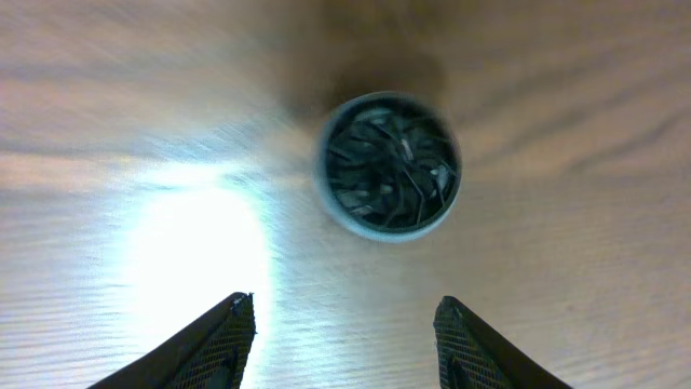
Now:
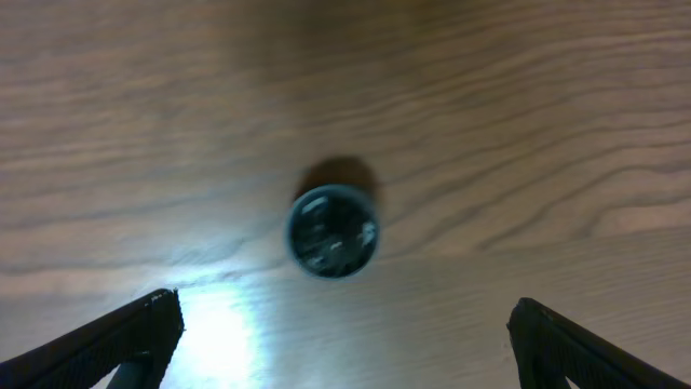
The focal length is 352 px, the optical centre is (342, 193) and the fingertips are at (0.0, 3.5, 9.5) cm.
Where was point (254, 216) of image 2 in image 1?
[274, 92]
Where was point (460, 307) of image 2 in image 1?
[531, 241]
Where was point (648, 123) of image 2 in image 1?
out of view
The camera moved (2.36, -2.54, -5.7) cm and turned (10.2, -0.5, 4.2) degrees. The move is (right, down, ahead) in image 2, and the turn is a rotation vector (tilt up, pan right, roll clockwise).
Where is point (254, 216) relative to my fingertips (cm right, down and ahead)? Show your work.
Same point in image 1: (274, 92)
Lens distortion: small
Without the rotation = (274, 92) rotated by (-10.2, 0.5, -4.2) degrees = (275, 162)
Shift in y = 162 - 216 = -54 px
Pixels from centre = 162 - 193 = -31 px
Depth = (focal length * move down - pixels from centre * move ahead) / shift = (352 * (-2.54) - (-31) * (-5.7)) / (-54) = (-894.08 - 176.7) / (-54) = -1070.78 / (-54) = 19.8 cm
Right of the camera = (x - centre x) * depth / focal length = (254 - 342) * 19.8 / 352 = -5.0 cm
Down from the camera = (y - centre y) * depth / focal length = (216 - 193) * 19.8 / 352 = 1.3 cm
Offset = (right, down, depth) - fingertips = (-5.0, 1.3, 19.8) - (0.0, 3.5, 9.5) = (-5.0, -2.2, 10.3) cm
Between the fingers? no
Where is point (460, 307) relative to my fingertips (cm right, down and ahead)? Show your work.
Same point in image 1: (531, 241)
Lens distortion: small
Without the rotation = (531, 241) rotated by (-10.2, 0.5, -4.2) degrees = (548, 292)
Shift in x = 548 - 460 = 88 px
Pixels from centre = 548 - 342 = 206 px
Depth = (focal length * move right - pixels from centre * move ahead) / shift = (352 * 2.36 - 206 * (-5.7)) / 88 = (830.72 - (-1174.2)) / 88 = 2004.92 / 88 = 22.8 cm
Right of the camera = (x - centre x) * depth / focal length = (460 - 342) * 22.8 / 352 = 7.6 cm
Down from the camera = (y - centre y) * depth / focal length = (307 - 193) * 22.8 / 352 = 7.4 cm
Offset = (right, down, depth) - fingertips = (7.6, 7.4, 22.8) - (0.0, 3.5, 9.5) = (7.6, 3.9, 13.3) cm
Between the fingers? no
